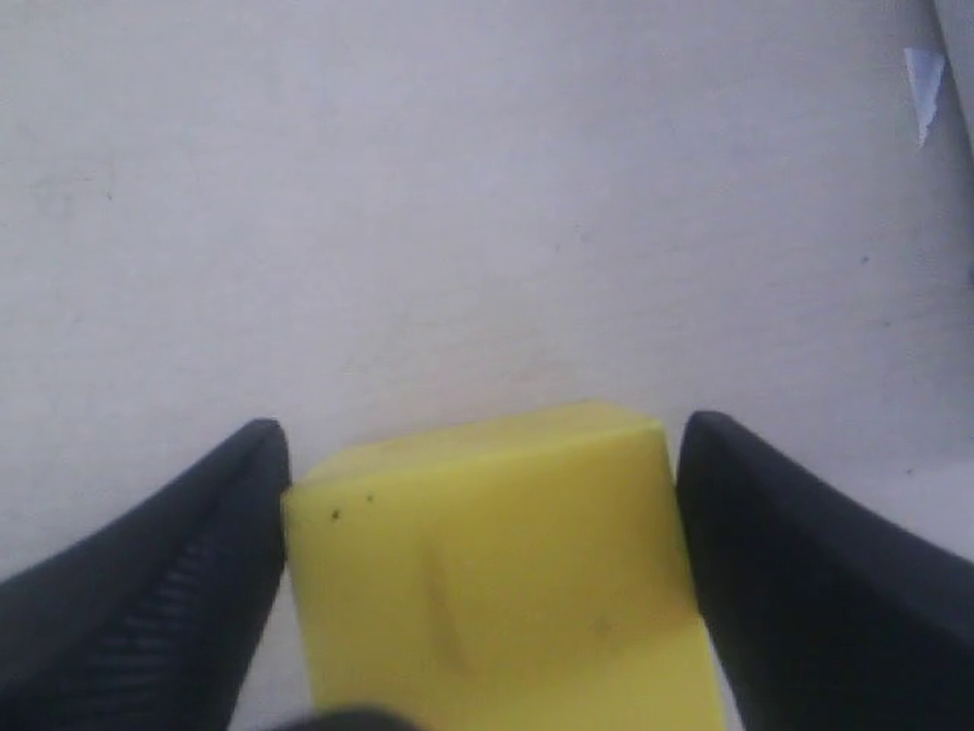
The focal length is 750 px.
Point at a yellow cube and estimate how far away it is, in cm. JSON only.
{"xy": [492, 574], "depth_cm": 11.0}
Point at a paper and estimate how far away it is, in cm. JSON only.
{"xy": [924, 64], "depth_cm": 18.8}
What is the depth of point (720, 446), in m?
0.111
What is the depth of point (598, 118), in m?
0.184
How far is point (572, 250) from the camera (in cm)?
17.9
